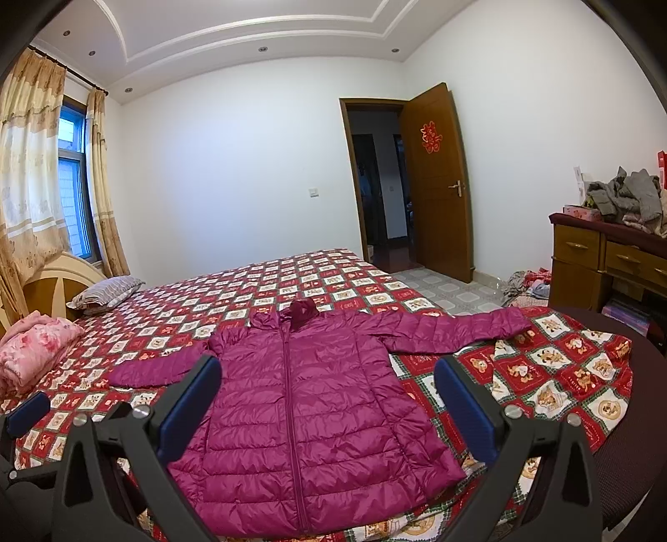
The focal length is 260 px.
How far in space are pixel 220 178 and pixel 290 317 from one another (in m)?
2.130

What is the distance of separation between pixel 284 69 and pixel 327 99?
2.088 ft

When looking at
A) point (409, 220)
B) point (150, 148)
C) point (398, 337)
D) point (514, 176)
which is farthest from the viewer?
point (409, 220)

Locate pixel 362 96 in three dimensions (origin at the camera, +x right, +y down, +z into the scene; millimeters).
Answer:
(409, -2120, 2290)

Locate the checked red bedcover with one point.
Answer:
[559,371]

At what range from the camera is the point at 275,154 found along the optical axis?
2303mm

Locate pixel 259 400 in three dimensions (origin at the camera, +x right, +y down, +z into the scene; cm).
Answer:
(-12.0, 21.0, 41.8)

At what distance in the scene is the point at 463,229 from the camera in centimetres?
219.7

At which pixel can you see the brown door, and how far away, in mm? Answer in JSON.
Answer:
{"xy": [434, 188], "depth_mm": 2433}

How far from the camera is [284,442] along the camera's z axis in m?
0.322

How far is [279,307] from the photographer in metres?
0.876

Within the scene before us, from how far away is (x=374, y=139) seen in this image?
392.1 cm

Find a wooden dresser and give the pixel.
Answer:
[605,267]

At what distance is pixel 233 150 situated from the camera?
2.193m

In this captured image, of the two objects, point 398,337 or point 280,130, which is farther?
point 280,130

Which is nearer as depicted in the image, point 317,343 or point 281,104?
point 317,343

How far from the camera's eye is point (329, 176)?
2.486m

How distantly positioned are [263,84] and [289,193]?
1319 mm

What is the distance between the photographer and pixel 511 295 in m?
1.584

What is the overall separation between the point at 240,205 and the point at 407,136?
81.14 inches
